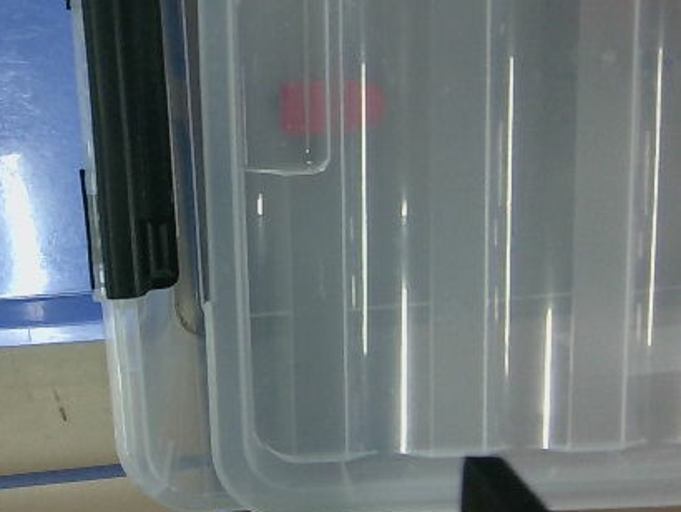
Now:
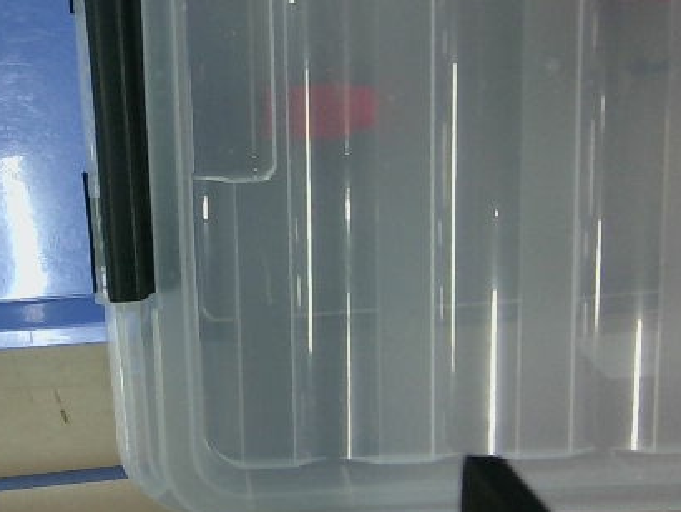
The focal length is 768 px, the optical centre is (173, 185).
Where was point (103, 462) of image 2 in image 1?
[101, 461]
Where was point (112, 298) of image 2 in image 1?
[109, 295]
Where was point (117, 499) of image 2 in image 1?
[114, 497]
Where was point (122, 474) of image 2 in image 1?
[120, 472]
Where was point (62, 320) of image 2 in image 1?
[60, 318]
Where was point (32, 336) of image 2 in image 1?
[30, 334]
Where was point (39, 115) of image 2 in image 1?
[36, 112]
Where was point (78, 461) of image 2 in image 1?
[78, 459]
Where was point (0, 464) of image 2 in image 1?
out of view
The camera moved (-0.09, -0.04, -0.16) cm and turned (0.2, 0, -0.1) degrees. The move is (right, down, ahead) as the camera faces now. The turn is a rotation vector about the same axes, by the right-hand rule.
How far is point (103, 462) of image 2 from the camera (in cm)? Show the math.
Same point in image 1: (101, 461)
Lens distortion: small
Without the rotation = (101, 461) rotated by (-0.2, 0, 0.1) degrees = (100, 464)
Parallax in x = 100 - 103 = -3 px, too small to triangulate
Depth ≈ 52.3 cm
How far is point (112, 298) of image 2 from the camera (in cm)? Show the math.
Same point in image 1: (109, 295)
Lens distortion: small
Without the rotation = (109, 295) rotated by (-0.2, 0, 0.1) degrees = (109, 298)
Parallax in x = 109 - 112 = -3 px, too small to triangulate
Depth ≈ 32.5 cm
